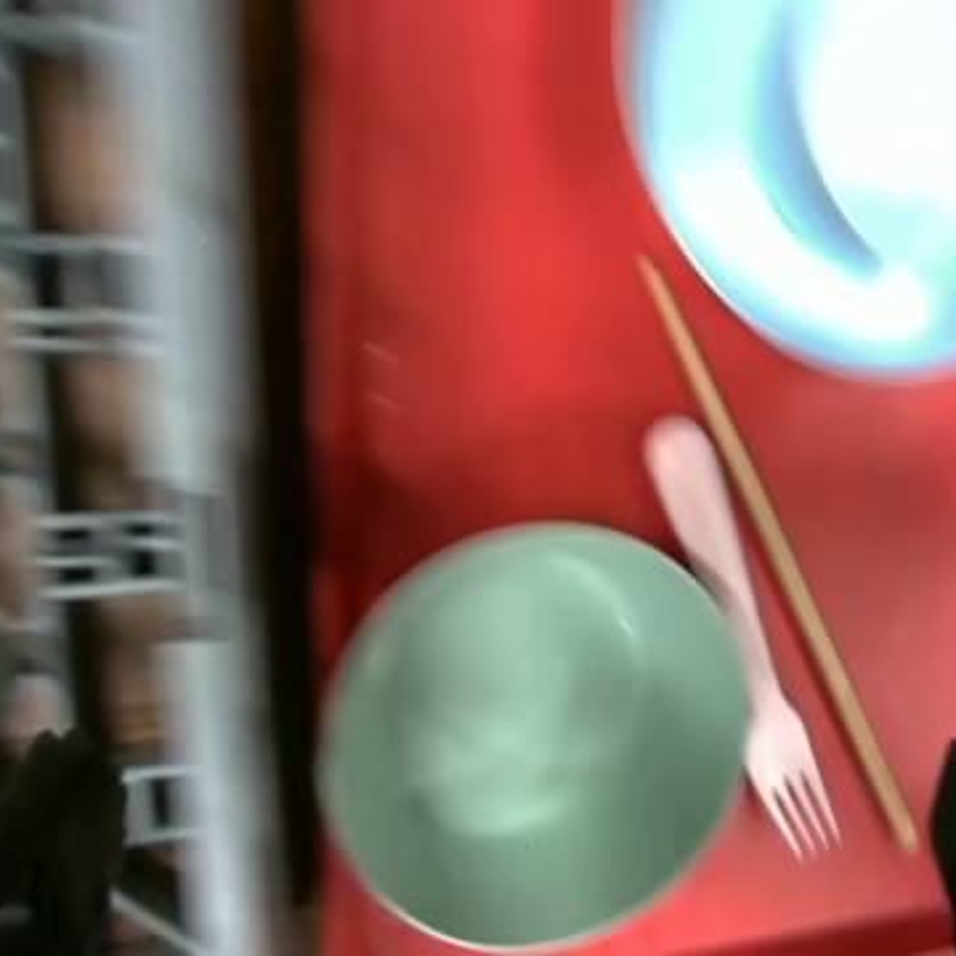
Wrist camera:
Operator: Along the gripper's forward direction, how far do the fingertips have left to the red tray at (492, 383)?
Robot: 17.8cm
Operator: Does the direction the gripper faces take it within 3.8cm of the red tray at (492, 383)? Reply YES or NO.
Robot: YES
